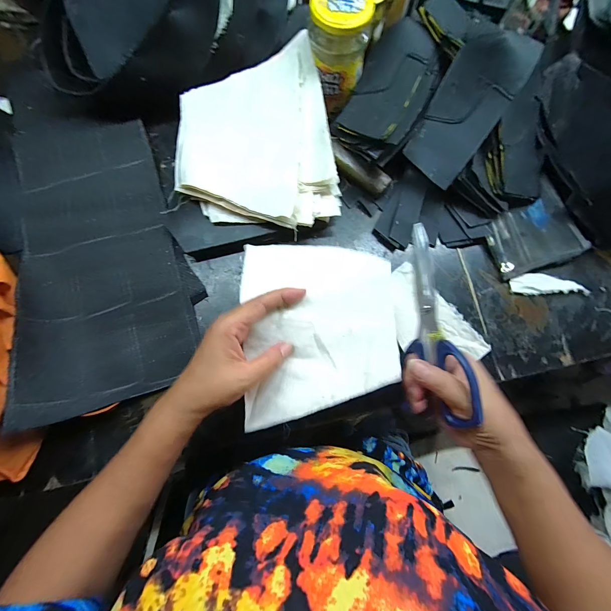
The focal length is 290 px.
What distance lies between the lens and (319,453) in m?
0.33

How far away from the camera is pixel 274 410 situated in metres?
0.29

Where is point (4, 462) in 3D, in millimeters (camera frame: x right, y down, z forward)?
(-336, 176, 323)

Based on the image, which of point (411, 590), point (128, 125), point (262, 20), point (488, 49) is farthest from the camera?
point (128, 125)

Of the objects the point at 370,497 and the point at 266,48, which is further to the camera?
the point at 266,48

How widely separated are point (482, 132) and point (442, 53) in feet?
0.39

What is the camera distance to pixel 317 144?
1.208 feet

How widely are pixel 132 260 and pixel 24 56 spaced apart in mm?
414

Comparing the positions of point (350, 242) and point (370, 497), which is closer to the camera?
point (370, 497)

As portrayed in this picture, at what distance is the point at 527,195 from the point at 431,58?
217mm

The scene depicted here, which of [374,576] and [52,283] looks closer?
[374,576]

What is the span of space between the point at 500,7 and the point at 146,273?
2.134 feet

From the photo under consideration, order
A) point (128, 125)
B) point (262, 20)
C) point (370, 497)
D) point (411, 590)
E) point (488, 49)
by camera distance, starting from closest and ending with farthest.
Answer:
1. point (411, 590)
2. point (370, 497)
3. point (488, 49)
4. point (262, 20)
5. point (128, 125)

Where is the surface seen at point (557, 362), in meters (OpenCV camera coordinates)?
(0.327, 0.074, 0.377)

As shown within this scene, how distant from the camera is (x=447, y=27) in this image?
35.5 cm

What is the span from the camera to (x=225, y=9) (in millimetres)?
340

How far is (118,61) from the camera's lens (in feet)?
1.18

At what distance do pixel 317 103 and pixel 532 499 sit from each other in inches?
19.08

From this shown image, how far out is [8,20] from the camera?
18.67 inches

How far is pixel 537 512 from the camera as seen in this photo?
256 mm

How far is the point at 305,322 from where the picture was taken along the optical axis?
0.30 metres

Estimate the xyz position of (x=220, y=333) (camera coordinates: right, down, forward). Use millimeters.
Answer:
(-76, 25, 261)

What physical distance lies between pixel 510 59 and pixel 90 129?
0.56 metres
